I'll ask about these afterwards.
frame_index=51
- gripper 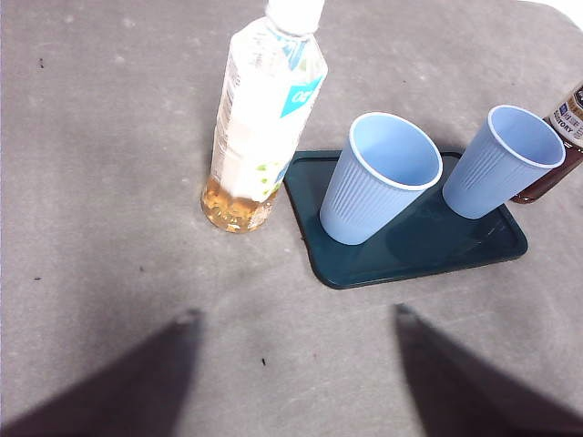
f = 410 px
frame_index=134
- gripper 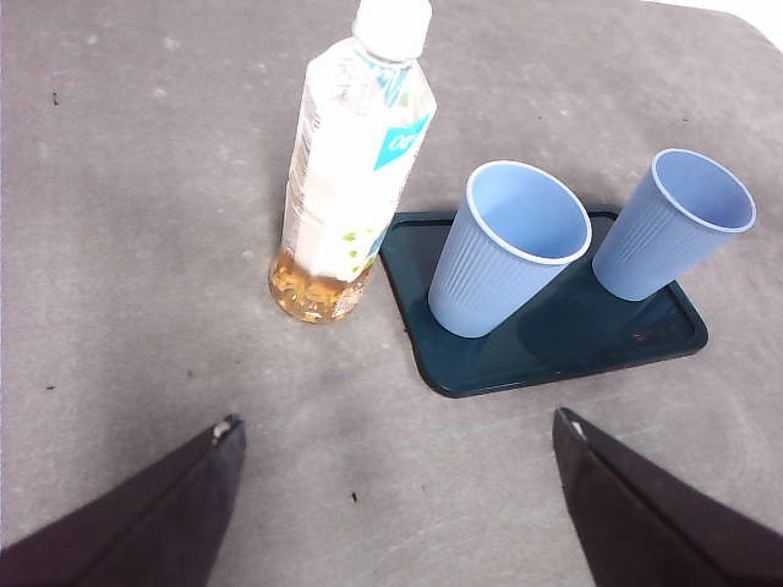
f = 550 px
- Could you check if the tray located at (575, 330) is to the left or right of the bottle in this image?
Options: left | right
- right
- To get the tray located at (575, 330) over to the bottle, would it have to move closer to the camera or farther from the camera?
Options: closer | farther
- closer
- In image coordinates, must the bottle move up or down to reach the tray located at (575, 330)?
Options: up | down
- down
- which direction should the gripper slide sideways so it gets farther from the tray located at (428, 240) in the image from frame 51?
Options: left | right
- left
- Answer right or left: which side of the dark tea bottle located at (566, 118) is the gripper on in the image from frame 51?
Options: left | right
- left
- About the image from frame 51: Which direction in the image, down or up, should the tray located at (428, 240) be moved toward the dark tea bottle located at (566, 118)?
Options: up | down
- up
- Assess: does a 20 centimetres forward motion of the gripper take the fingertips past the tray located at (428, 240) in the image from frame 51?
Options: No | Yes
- No
